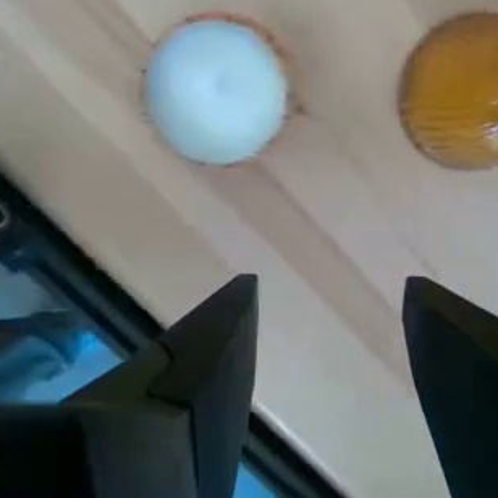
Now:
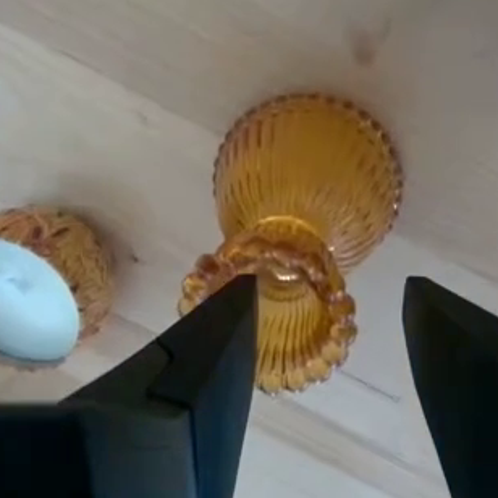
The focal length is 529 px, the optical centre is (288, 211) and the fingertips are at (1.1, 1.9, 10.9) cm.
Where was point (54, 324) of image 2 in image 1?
[235, 132]
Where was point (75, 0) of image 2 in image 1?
out of view
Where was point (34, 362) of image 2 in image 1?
[200, 164]
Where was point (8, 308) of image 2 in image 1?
[195, 108]
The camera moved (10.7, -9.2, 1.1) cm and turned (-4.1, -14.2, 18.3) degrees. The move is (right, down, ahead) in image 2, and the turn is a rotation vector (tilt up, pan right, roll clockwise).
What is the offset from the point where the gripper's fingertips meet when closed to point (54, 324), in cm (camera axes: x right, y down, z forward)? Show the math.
In image 1: (235, 132)
Lens distortion: small
Without the rotation = (235, 132) rotated by (4.1, 14.2, -18.3) degrees = (336, 93)
Shift in x = 336 − 54 = 282 px
Pixels from centre = 336 − 288 = 48 px
Depth = (focal length × move right − pixels from centre × move ahead) / shift = (529 × 10.7 − 48 × 1.1) / 282 = (5660.3 − 52.8) / 282 = 5607.5 / 282 = 19.9 cm
Right of the camera = (x − centre x) × depth / focal length = (54 − 288) × 19.9 / 529 = -8.8 cm
Down from the camera = (y − centre y) × depth / focal length = (324 − 211) × 19.9 / 529 = 4.3 cm
Offset = (right, down, depth) − fingertips = (-8.8, 4.3, 19.9) − (1.1, 1.9, 10.9) = (-9.9, 2.4, 9.0) cm
Between the fingers? no
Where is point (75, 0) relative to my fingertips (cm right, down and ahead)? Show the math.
In image 1: out of view, so can't triangulate
Estimated depth ≈ 18.3 cm
Right of the camera = (x − centre x) × depth / focal length = (75 − 288) × 18.3 / 529 = -7.4 cm
Down from the camera = (y − centre y) × depth / focal length = (0 − 211) × 18.3 / 529 = -7.3 cm
Offset = (right, down, depth) − fingertips = (-7.4, -7.3, 18.3) − (1.1, 1.9, 10.9) = (-8.5, -9.2, 7.4) cm
Between the fingers? no
